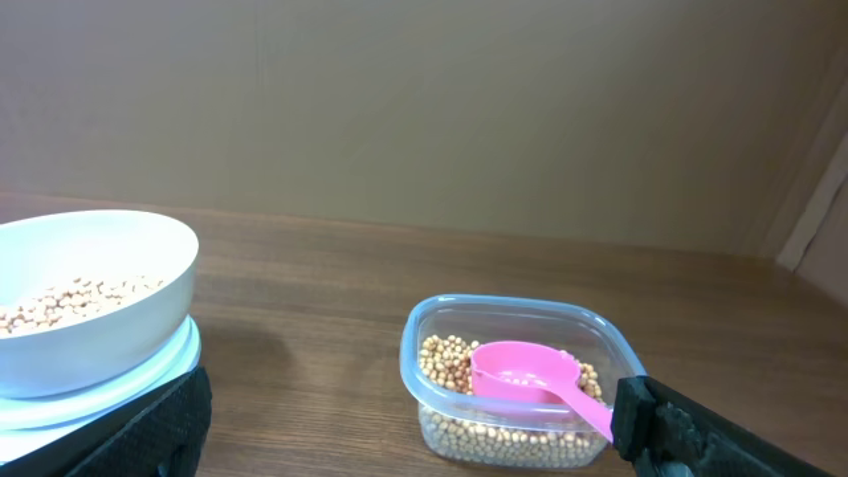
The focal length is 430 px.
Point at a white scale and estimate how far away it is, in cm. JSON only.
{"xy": [40, 419], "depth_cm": 25.1}
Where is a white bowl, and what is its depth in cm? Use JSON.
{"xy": [96, 244], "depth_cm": 35.6}
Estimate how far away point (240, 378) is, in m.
0.342
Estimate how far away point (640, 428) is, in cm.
8.9
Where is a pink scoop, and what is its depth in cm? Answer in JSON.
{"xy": [522, 371], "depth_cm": 31.9}
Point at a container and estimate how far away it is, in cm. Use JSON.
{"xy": [478, 429], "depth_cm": 26.3}
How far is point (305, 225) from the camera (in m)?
0.607
